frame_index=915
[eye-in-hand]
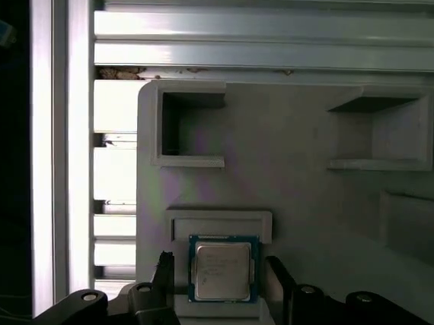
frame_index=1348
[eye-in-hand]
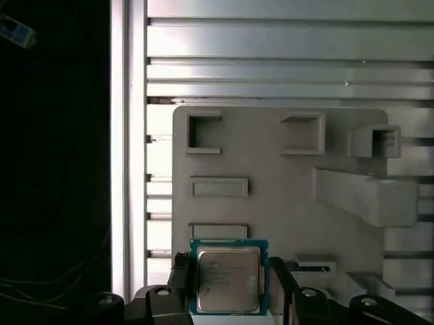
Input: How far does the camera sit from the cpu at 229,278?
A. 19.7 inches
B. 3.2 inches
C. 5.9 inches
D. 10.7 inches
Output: C
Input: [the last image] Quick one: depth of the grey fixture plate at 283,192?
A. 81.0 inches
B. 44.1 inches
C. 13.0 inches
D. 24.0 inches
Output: C
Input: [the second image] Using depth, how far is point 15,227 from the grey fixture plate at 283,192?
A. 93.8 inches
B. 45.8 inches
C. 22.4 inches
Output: B
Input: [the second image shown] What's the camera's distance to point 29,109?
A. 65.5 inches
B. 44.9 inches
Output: B
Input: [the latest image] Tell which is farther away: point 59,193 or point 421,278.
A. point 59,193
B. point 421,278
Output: A
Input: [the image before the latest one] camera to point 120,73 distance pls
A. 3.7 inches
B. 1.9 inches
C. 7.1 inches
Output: C
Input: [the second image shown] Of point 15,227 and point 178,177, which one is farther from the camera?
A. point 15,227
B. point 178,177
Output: A
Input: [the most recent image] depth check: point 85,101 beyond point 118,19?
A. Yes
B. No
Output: A
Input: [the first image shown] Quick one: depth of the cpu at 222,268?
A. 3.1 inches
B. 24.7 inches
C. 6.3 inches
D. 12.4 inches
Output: C
